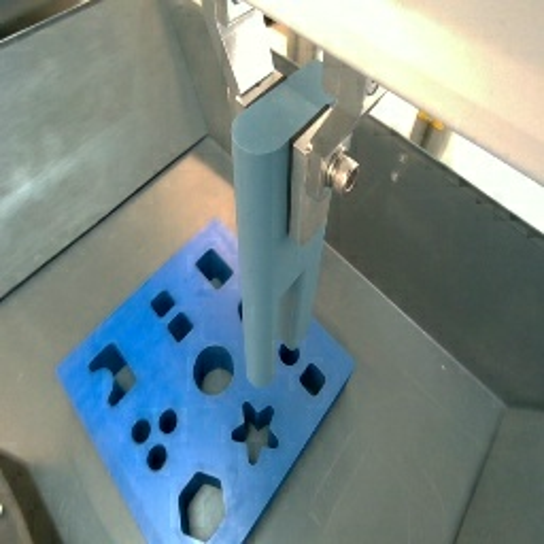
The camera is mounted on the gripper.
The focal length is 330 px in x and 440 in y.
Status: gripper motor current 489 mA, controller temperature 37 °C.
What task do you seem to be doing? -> Inserting a peg into a matching hole
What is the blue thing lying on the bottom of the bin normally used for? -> It is used for fitting matching shaped pieces into its holes.
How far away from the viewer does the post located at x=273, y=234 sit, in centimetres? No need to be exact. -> About 14 centimetres
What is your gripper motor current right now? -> 489 mA
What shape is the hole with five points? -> Star
